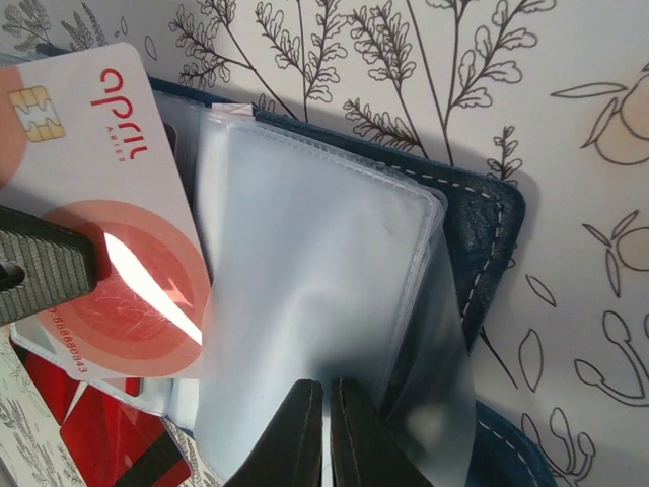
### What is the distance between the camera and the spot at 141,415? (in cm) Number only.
15.6

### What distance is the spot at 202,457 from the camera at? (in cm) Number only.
13.0

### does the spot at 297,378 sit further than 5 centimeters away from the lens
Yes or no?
Yes

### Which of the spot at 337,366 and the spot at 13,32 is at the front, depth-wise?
spot at 337,366

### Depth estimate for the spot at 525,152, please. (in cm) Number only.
7.1

